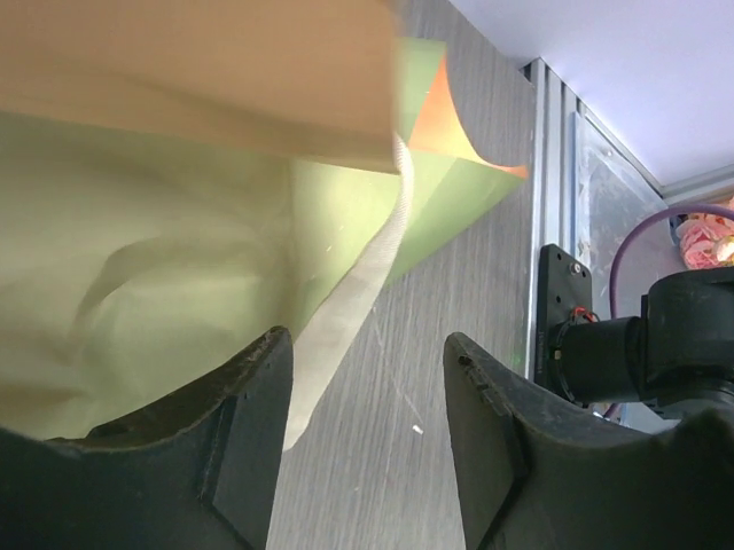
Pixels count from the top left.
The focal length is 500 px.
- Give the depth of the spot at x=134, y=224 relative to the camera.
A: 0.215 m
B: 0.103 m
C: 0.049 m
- A: 0.215 m
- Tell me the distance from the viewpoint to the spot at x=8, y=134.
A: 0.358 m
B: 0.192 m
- B: 0.192 m
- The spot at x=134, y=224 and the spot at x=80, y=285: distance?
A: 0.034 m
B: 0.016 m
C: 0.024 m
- A: 0.034 m
